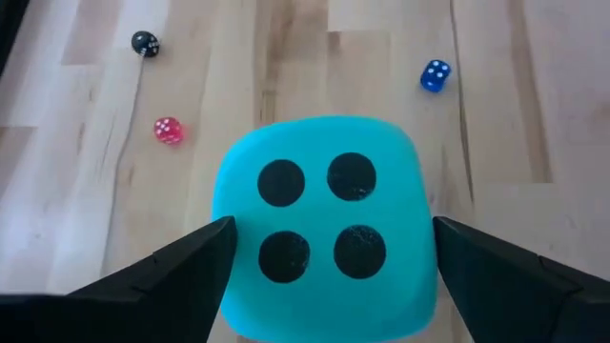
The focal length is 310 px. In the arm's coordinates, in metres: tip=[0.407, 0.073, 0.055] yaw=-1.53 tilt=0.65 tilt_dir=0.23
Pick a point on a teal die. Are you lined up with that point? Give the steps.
Teal die: at (320, 193)
Where the gripper would land if it went straight down: (336, 228)
Offset right in the image: about -0.005 m
Offset up in the image: about 0.012 m
Image right, in the arm's axes = (cos(yaw), sin(yaw)) = (cos(-1.53), sin(-1.53)) = (0.041, -0.999)
Image up, in the arm's axes = (-sin(yaw), cos(yaw)) = (0.999, 0.041)
Move = offset right * image right + offset up * image up = -0.005 * (0.041, -0.999) + 0.012 * (0.999, 0.041) = (0.012, 0.005) m
New position = tip + move = (0.407, 0.073) + (0.012, 0.005) = (0.419, 0.078) m
Distance to move = sqrt(0.012^2 + 0.005^2) = 0.013 m
Lined up (within 0.02 m)? 0.013 < 0.02, so yes
